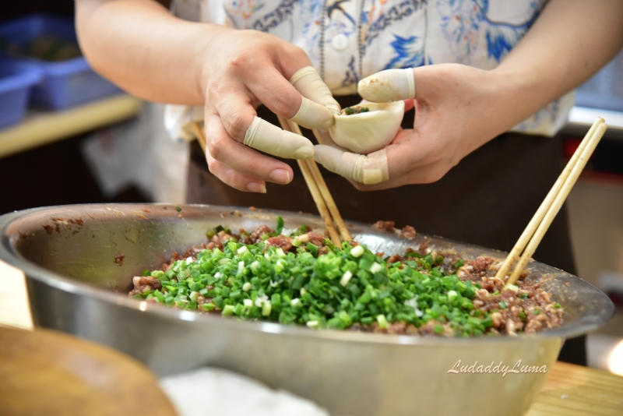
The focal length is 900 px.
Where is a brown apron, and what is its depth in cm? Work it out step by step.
Location: (437, 205)
Edges: (191, 174), (564, 211)
Apparent size = √((564 - 191)² + (211 - 174)²) = 375 px
Physical size ≈ 38.5 cm
Depth = focal length · physical size / apparent size = 900 · 38.5 / 375 = 92.4 cm
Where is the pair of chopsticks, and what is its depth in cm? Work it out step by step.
Location: (551, 206)
Edges: (506, 283), (603, 118)
Apparent size = √((603 - 506)² + (283 - 118)²) = 191 px
Physical size ≈ 15.9 cm
Depth = focal length · physical size / apparent size = 900 · 15.9 / 191 = 74.9 cm
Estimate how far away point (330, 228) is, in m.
0.813
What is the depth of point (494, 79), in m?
0.796
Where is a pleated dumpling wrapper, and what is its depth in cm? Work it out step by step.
Location: (368, 127)
Edges: (333, 140), (403, 113)
Apparent size = √((403 - 333)² + (140 - 113)²) = 75 px
Physical size ≈ 6.4 cm
Depth = focal length · physical size / apparent size = 900 · 6.4 / 75 = 76.8 cm
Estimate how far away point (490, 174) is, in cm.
91.5
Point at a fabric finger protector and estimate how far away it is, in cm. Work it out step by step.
Location: (354, 164)
Edges: (314, 155), (388, 172)
Apparent size = √((388 - 314)² + (172 - 155)²) = 76 px
Physical size ≈ 6.5 cm
Depth = focal length · physical size / apparent size = 900 · 6.5 / 76 = 77.0 cm
